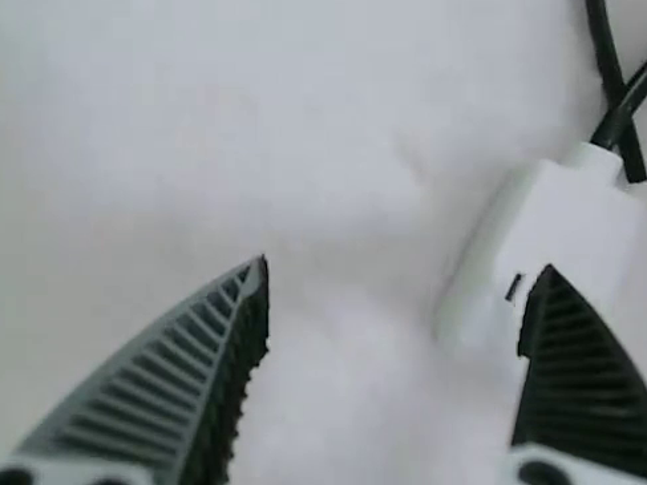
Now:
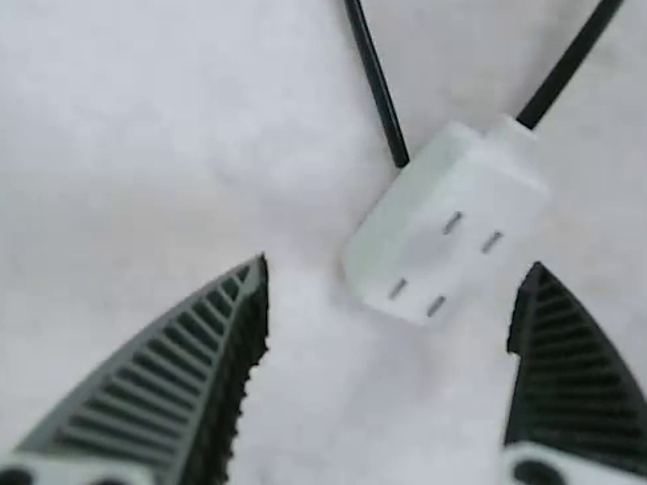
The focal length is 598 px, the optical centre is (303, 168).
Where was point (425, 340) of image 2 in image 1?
hidden
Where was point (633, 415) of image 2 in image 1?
on the gripper
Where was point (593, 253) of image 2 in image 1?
out of view
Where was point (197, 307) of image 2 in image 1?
on the gripper
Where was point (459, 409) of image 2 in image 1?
hidden
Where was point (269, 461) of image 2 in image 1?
out of view
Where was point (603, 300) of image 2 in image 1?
out of view
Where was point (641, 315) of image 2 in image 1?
out of view
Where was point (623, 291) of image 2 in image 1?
out of view
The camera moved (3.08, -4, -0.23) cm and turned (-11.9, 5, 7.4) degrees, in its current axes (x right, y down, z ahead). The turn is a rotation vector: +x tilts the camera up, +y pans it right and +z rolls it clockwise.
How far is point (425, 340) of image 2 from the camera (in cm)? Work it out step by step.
Match in image 1: hidden, so can't triangulate
Estimated depth ≈ 16.9 cm
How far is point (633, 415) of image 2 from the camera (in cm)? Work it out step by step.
Match in image 1: it moves with the camera, so can't triangulate
Estimated depth ≈ 8.5 cm
